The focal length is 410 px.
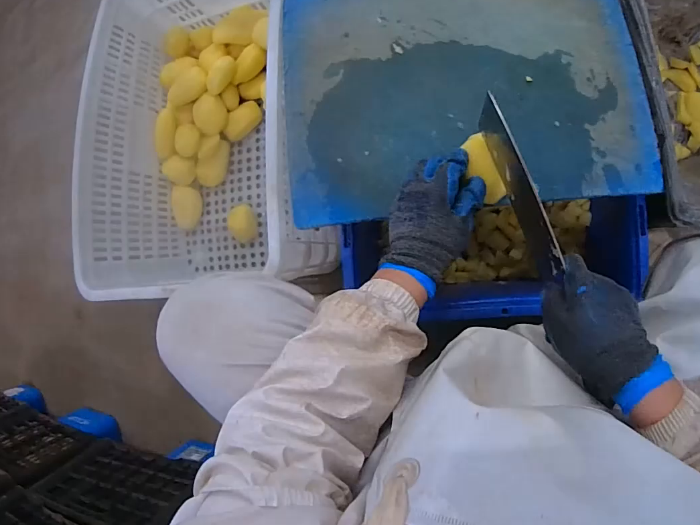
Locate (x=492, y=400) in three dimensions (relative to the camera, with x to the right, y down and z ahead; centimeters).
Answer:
(10.5, 10.4, 28.5)

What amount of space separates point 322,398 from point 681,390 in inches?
11.34

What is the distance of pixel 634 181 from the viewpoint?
40.5 cm

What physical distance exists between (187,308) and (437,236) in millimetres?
268

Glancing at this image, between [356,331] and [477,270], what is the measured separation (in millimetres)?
454

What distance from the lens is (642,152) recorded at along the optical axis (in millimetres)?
401

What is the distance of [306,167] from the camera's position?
0.507 metres

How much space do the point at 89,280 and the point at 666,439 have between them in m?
0.801

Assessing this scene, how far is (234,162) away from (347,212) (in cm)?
47.8

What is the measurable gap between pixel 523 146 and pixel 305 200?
0.887 feet

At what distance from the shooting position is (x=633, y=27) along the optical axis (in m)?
0.405

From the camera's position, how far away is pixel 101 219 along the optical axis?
65.3 centimetres

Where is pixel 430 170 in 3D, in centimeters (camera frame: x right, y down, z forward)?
(8.0, -9.3, 40.5)

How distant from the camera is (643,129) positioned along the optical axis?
400 millimetres

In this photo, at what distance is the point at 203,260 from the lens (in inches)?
35.27

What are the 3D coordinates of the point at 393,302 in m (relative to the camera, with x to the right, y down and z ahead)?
(0.038, 0.035, 0.360)

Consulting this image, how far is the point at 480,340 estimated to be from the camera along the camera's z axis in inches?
11.39

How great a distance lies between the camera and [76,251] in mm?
599
